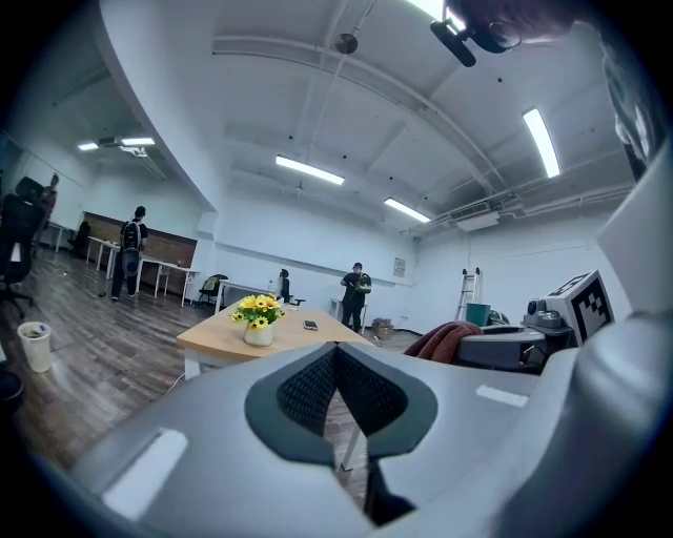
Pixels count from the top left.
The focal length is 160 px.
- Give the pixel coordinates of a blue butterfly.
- This photo doesn't show any blue butterfly.
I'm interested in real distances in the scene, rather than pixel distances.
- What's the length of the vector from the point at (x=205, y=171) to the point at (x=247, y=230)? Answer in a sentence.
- The straight-line distance between the point at (x=205, y=171) and the point at (x=247, y=230) is 1.55 meters.
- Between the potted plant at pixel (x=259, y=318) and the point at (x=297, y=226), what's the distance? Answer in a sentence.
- The distance of the potted plant at pixel (x=259, y=318) from the point at (x=297, y=226) is about 3.48 meters.
